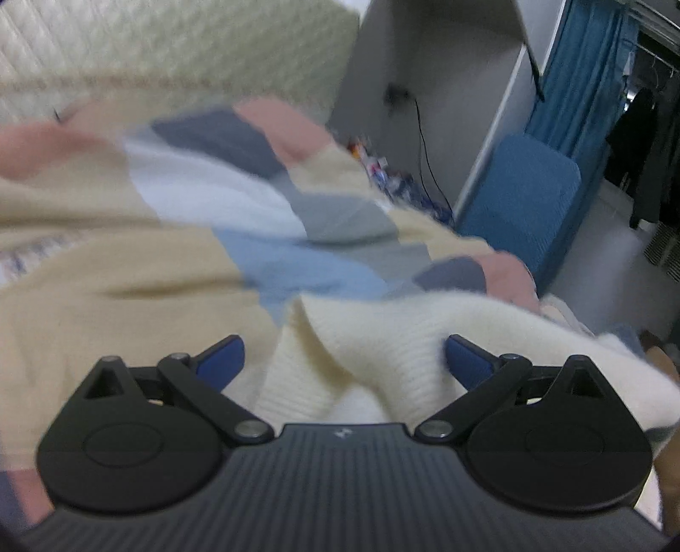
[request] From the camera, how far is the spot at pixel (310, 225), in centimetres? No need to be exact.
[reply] 44
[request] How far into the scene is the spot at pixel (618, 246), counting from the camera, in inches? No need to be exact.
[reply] 57
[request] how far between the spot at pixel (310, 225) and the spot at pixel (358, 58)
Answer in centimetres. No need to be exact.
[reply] 94
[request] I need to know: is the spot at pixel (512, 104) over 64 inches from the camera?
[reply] no
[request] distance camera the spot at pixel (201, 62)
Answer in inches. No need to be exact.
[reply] 23
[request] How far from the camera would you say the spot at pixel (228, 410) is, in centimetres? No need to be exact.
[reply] 6
